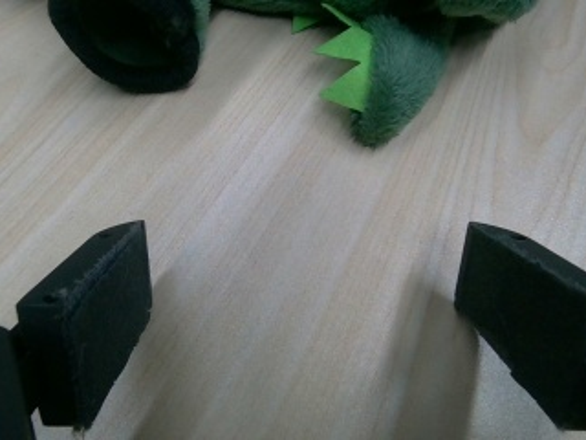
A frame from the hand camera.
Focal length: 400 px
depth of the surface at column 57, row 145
12.3 cm
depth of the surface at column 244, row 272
10.7 cm
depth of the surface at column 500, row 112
14.0 cm
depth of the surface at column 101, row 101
13.3 cm
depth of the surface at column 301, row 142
12.9 cm
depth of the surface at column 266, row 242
11.1 cm
